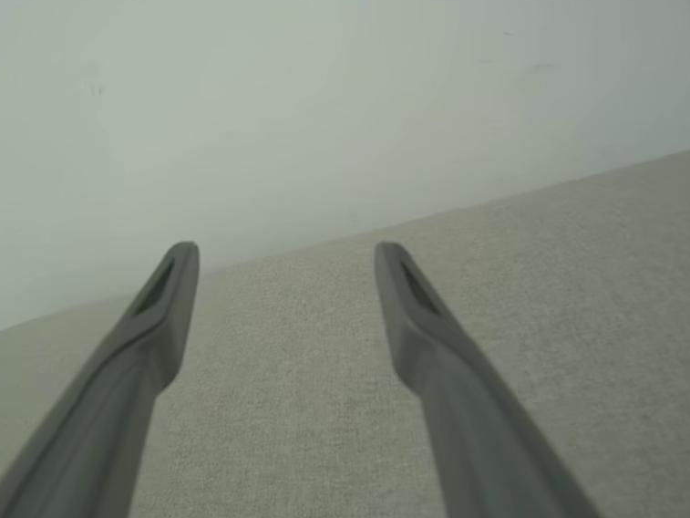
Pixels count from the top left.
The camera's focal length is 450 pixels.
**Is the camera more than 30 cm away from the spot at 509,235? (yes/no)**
Yes.

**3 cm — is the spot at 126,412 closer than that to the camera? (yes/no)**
No.

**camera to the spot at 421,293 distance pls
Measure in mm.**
94 mm.

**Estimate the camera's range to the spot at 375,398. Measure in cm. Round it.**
29 cm.

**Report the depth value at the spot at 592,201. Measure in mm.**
403 mm.

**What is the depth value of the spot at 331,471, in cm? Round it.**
26 cm.

